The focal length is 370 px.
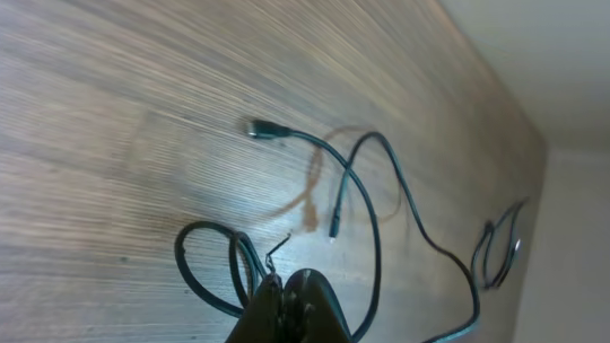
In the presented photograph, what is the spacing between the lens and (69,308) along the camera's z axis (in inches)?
8.96

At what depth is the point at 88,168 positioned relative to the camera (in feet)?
0.744

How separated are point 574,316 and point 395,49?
2.497 ft

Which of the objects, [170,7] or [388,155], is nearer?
[170,7]

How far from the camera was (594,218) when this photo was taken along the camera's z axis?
831 mm

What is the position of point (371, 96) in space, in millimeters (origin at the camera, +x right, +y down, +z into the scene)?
(74, -85, 414)

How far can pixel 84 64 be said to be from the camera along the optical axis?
21.9 centimetres

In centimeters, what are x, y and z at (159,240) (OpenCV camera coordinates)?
(-10.6, 5.1, 26.4)

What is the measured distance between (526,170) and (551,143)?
13.9 cm

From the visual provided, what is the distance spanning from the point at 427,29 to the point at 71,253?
0.465m

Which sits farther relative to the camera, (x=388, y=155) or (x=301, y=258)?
(x=388, y=155)

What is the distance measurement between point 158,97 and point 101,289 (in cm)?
13.5

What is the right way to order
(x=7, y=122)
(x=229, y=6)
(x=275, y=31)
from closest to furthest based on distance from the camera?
(x=7, y=122), (x=229, y=6), (x=275, y=31)

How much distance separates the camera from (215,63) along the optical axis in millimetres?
279

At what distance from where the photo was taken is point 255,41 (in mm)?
302

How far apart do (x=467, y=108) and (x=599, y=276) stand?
1.780ft

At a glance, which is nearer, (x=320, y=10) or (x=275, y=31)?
(x=275, y=31)

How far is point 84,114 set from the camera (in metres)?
0.222

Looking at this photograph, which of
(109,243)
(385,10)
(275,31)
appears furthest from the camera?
(385,10)

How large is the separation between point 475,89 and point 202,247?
50.5 centimetres

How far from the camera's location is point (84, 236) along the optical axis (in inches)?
9.01

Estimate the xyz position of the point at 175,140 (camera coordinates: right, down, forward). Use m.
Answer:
(-0.094, -0.023, 0.264)

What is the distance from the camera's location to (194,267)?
0.936ft
